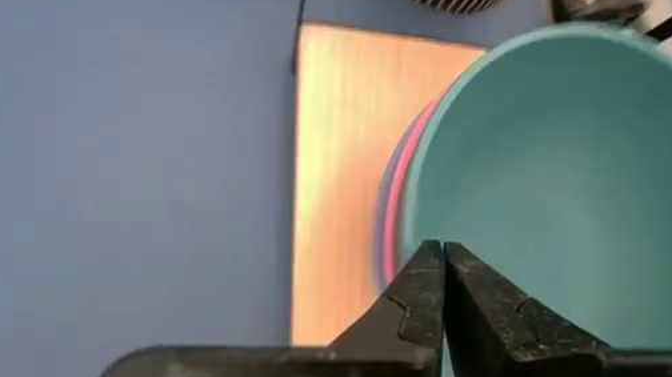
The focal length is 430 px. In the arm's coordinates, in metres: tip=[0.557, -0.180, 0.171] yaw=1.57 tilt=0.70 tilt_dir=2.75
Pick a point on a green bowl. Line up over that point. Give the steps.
Green bowl: pixel (598, 184)
Spot straight below the gripper: (347, 284)
Gap right in the image: about 0.100 m
Gap up in the image: about 0.042 m
Image right, in the arm's axes = (cos(yaw), sin(yaw)) = (cos(1.57), sin(1.57)) = (0.001, 1.000)
Image up, in the arm's axes = (-sin(yaw), cos(yaw)) = (-1.000, 0.001)
Move = gap right * image right + gap up * image up = 0.100 * (0.001, 1.000) + 0.042 * (-1.000, 0.001) = (-0.042, 0.100) m
Target = tip + move = (0.557, -0.180) + (-0.042, 0.100) = (0.515, -0.080) m
Distance to move = sqrt((-0.042)^2 + 0.100^2) = 0.108 m
Lined up before the move (within 0.02 m)? 0.108 >= 0.02, so no
